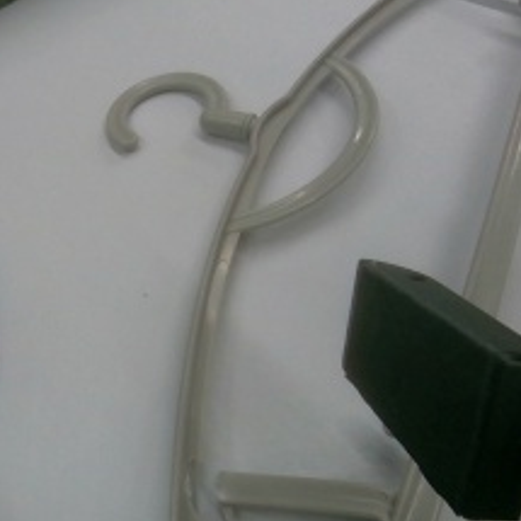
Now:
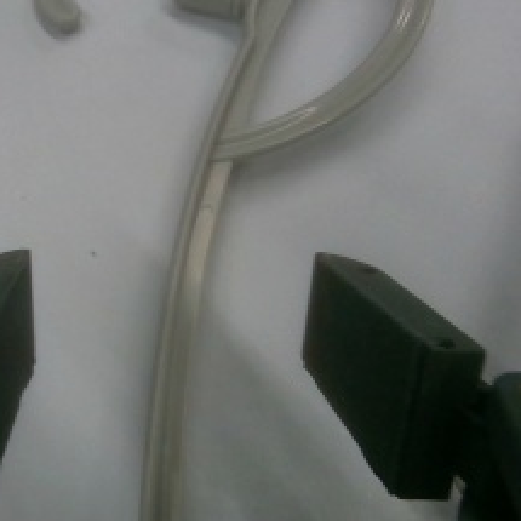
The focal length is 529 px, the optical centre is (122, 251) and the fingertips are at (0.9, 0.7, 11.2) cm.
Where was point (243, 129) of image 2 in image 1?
[249, 211]
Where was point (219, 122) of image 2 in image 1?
[231, 207]
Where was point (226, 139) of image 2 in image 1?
[237, 218]
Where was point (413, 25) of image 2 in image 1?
[364, 139]
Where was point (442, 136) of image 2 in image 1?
[390, 215]
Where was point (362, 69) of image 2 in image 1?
[333, 166]
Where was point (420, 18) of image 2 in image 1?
[369, 134]
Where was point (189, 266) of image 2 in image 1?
[209, 301]
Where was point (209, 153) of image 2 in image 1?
[224, 228]
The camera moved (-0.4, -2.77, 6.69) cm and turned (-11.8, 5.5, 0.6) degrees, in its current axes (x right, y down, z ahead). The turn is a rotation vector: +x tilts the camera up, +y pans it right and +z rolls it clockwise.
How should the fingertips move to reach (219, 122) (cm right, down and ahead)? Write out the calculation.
Match in image 1: (231, 207)
Lens distortion: small
Corrected for the turn = (231, 207) rotated by (11.8, -5.5, -0.6) degrees = (181, 94)
Disparity in x = 181 - 219 = -38 px
Pixels from centre = 181 - 122 = 59 px
Depth = (focal length · move right - pixels from centre · move ahead) / disparity = (529 · (-0.4) - 59 · 6.69) / (-38) = (-211.6 - 394.71) / (-38) = -606.31 / (-38) = 16.0 cm
Right of the camera = (x - centre x) · depth / focal length = (219 - 122) · 16.0 / 529 = 2.9 cm
Down from the camera = (y - centre y) · depth / focal length = (122 - 251) · 16.0 / 529 = -3.9 cm
From the fingertips = (right, down, depth) - fingertips = (2.9, -3.9, 16.0) - (0.9, 0.7, 11.2) = (2.0, -4.6, 4.8) cm
If I closed now, would that point be between the fingertips? no
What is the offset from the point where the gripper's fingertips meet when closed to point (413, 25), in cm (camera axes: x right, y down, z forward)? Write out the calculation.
Match in image 1: (364, 139)
Lens distortion: small
Corrected for the turn = (364, 139) rotated by (11.8, -5.5, -0.6) degrees = (317, 23)
Disparity in x = 317 - 413 = -96 px
Pixels from centre = 317 - 122 = 195 px
Depth = (focal length · move right - pixels from centre · move ahead) / disparity = (529 · (-0.4) - 195 · 6.69) / (-96) = (-211.6 - 1304.55) / (-96) = -1516.15 / (-96) = 15.8 cm
Right of the camera = (x - centre x) · depth / focal length = (413 - 122) · 15.8 / 529 = 8.7 cm
Down from the camera = (y - centre y) · depth / focal length = (25 - 251) · 15.8 / 529 = -6.8 cm
From the fingertips = (right, down, depth) - fingertips = (8.7, -6.8, 15.8) - (0.9, 0.7, 11.2) = (7.8, -7.5, 4.6) cm
If I closed now, would that point be between the fingertips? no
